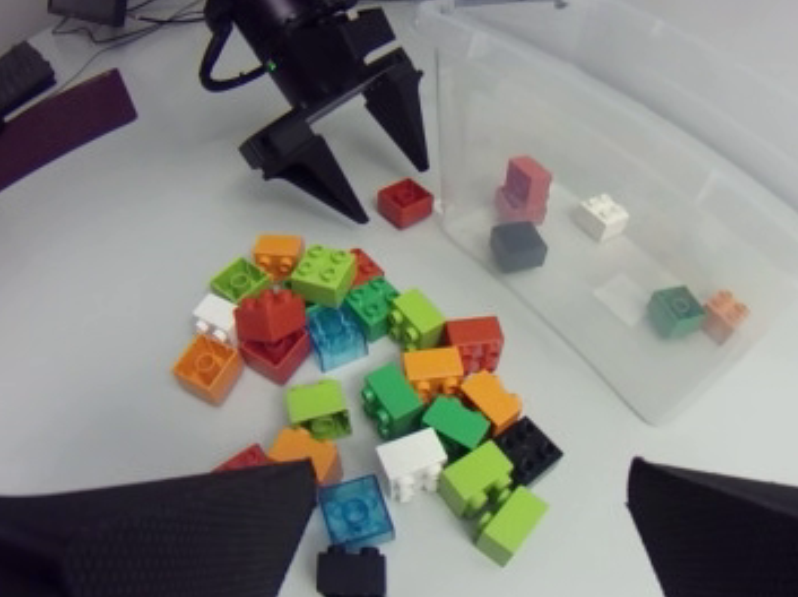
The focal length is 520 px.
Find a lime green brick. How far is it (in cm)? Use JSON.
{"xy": [326, 272], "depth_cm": 29.8}
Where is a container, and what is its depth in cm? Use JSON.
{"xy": [582, 87], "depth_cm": 20.5}
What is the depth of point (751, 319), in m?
0.21
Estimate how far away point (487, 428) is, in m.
0.26
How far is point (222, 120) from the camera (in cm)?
47.7
